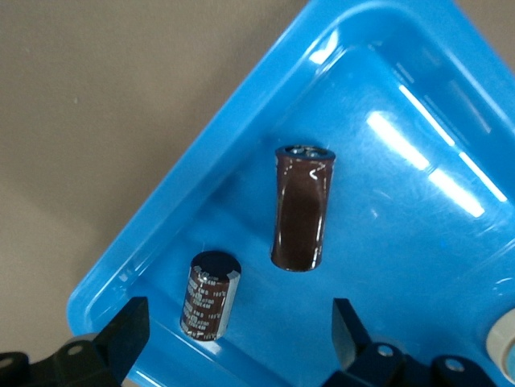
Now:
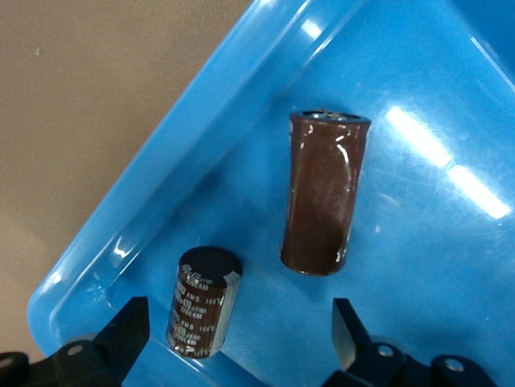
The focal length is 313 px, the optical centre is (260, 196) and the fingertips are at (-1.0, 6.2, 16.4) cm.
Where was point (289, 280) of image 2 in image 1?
[277, 276]
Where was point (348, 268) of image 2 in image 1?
[324, 264]
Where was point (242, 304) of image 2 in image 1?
[241, 296]
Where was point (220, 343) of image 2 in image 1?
[224, 328]
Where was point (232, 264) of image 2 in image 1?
[233, 264]
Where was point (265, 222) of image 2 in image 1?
[258, 230]
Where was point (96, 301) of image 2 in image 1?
[119, 299]
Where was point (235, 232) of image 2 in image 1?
[234, 239]
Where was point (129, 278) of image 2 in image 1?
[147, 279]
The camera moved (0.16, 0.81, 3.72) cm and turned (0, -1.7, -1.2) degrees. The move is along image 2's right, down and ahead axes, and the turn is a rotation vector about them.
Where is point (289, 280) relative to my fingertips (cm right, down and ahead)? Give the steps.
Same point in image 1: (277, 276)
Lens distortion: small
Without the rotation = (277, 276) rotated by (0, 1.7, 1.2) degrees = (285, 277)
Shift in x = 285 - 289 = -4 px, too small to triangulate
Depth ≈ 16.0 cm
Right of the camera = (x - centre x) · depth / focal length = (289 - 260) · 16.0 / 313 = 1.5 cm
Down from the camera = (y - centre y) · depth / focal length = (280 - 196) · 16.0 / 313 = 4.3 cm
From the fingertips = (right, down, depth) - fingertips = (1.5, 4.3, 16.0) - (-1.0, 6.2, 16.4) = (2.5, -1.9, -0.4) cm
Between the fingers? no
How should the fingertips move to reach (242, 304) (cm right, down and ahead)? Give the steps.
Same point in image 1: (241, 296)
Lens distortion: small
Without the rotation = (241, 296) rotated by (0, 1.7, 1.2) degrees = (248, 296)
Shift in y = 296 - 304 = -8 px, too small to triangulate
Depth ≈ 16.9 cm
Right of the camera = (x - centre x) · depth / focal length = (242 - 260) · 16.9 / 313 = -1.0 cm
Down from the camera = (y - centre y) · depth / focal length = (304 - 196) · 16.9 / 313 = 5.8 cm
From the fingertips = (right, down, depth) - fingertips = (-1.0, 5.8, 16.9) - (-1.0, 6.2, 16.4) = (0.0, -0.4, 0.5) cm
Between the fingers? maybe
